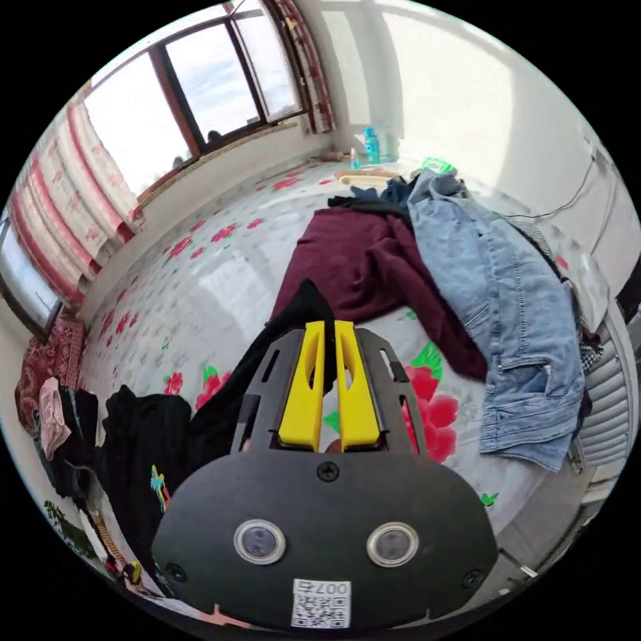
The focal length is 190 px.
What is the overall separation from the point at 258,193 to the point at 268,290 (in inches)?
39.05

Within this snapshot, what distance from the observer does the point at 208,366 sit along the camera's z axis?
16.13 inches

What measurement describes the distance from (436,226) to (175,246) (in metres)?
1.387

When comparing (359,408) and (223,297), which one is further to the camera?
(223,297)

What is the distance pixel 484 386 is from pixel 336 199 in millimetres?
750

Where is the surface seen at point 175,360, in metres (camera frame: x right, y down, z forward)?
(-0.429, 0.097, 0.444)

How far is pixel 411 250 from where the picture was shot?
399mm

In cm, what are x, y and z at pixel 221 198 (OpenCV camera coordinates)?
(-78.6, -100.6, 113.4)

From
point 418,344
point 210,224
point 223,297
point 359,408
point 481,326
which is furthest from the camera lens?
point 210,224

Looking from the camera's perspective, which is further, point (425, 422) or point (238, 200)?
point (238, 200)

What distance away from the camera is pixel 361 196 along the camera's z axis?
61.6cm

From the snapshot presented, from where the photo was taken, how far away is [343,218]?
1.898ft

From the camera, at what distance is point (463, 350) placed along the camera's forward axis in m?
0.282

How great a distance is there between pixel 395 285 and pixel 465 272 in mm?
149

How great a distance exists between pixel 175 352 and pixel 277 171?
5.183ft

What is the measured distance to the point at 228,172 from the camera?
103.2 cm

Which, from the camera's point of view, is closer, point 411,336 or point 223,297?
point 411,336

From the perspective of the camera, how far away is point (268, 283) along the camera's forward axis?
0.510 meters

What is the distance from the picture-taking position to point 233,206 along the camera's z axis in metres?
0.998

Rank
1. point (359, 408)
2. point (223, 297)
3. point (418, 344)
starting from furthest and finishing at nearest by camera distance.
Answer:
point (223, 297) > point (418, 344) > point (359, 408)

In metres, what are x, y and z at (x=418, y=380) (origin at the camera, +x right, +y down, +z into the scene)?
(0.172, 0.094, 0.298)

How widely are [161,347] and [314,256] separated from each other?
0.581 m

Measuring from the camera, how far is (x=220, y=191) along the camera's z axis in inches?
43.75
